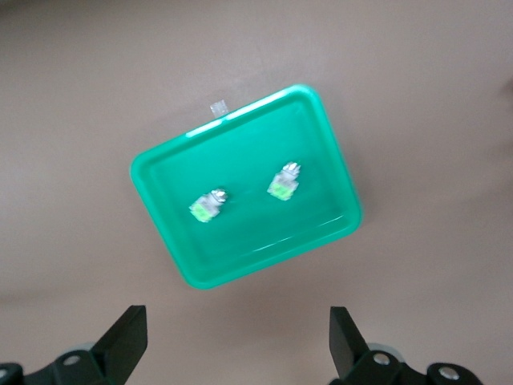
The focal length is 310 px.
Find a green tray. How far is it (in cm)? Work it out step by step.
Position in the image: (236, 152)
Edges: (157, 228), (339, 152)
Size in the image = √((339 - 157)² + (228 - 152)²) = 197 px
Actual size ≈ 33.0 cm
Depth = focal length · actual size / size in the image = 310 · 33.0 / 197 = 51.9 cm
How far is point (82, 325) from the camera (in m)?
0.609
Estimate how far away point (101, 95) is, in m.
0.507
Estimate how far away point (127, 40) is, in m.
0.487
